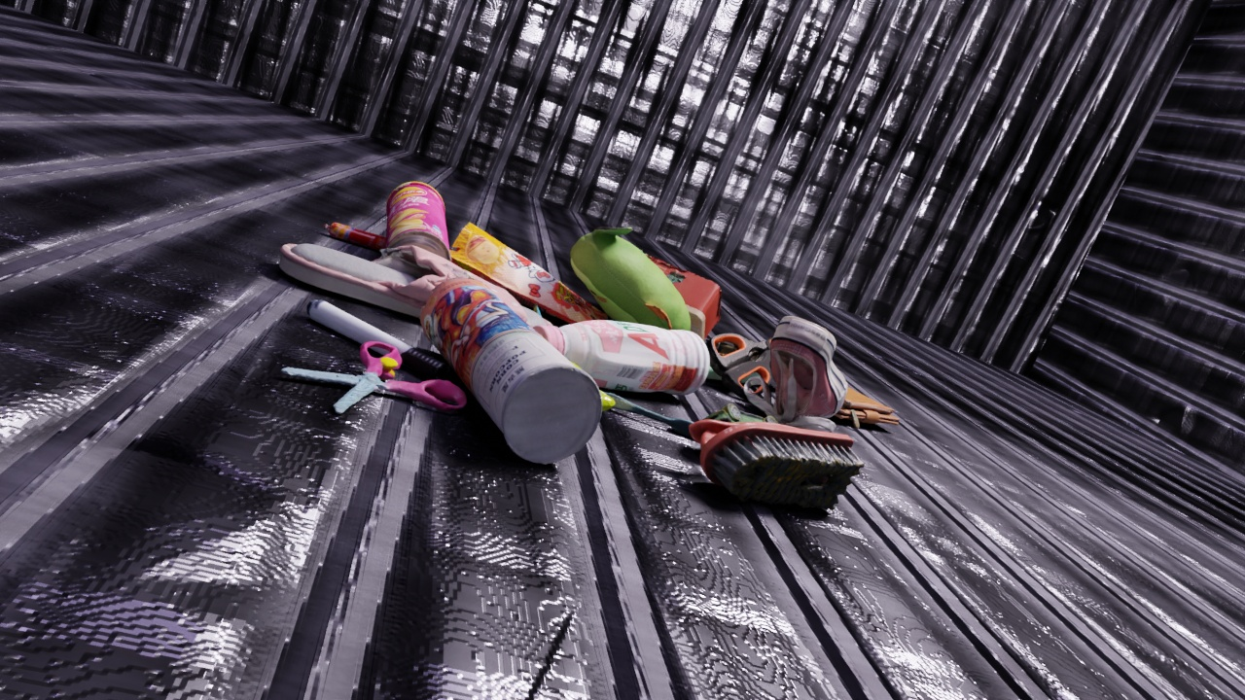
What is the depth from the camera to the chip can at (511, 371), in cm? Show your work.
Opposite edges: (446, 279), (576, 452)
Real size parallel to the image plane ≈ 16.4 cm
Size in the image = √((576 − 446)² + (452 − 279)²) = 216 px
Focal length ≈ 890 px
Depth = focal length × real size / size in the image = 890 × 16.4 / 216 = 67.6 cm
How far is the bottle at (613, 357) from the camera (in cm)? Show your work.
Opposite edges: (536, 328), (707, 347)
Real size parallel to the image plane ≈ 16.7 cm
Size in the image = √((707 − 536)² + (347 − 328)²) = 172 px
Depth = focal length × real size / size in the image = 890 × 16.7 / 172 = 86.4 cm
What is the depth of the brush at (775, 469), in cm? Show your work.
Opposite edges: (699, 455), (859, 473)
Real size parallel to the image plane ≈ 12.8 cm
Size in the image = √((859 − 699)² + (473 − 455)²) = 161 px
Depth = focal length × real size / size in the image = 890 × 12.8 / 161 = 70.8 cm
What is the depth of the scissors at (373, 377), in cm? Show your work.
Opposite edges: (281, 370), (466, 403)
Real size parallel to the image plane ≈ 12.9 cm
Size in the image = √((466 − 281)² + (403 − 370)²) = 188 px
Depth = focal length × real size / size in the image = 890 × 12.9 / 188 = 61.1 cm
